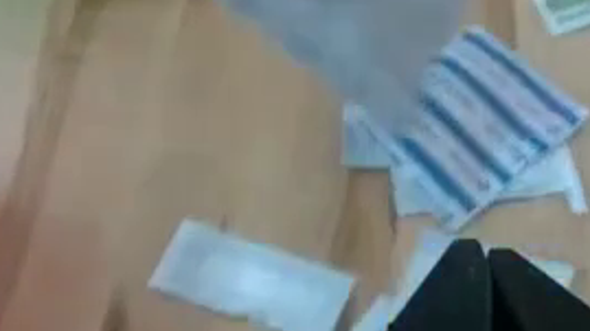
What's the range from the camera to the spot at pixel (156, 185)? Give it in m. Number only. 0.250
How far away does the spot at pixel (365, 137) sit from the point where this was shot? Give it in m. Number only. 0.243
What's the camera's distance to the spot at pixel (1, 77)? Give it in m. Number only. 0.287
Give the 3D distance separating the spot at pixel (253, 132) and the spot at pixel (156, 185). Give it in m. Number only. 0.036
how about the spot at pixel (253, 132), is it farther than 0.14 m from the camera
Write 1 for yes and 0 for no. 1
So is the spot at pixel (505, 55) further from the camera than 0.2 m, would you say? Write 1 for yes and 0 for no. 1
The spot at pixel (505, 55) from the spot at pixel (507, 305), distance? Give it in m. Number only. 0.186
distance from camera to the spot at pixel (126, 305)? Give it in m. Number only. 0.229
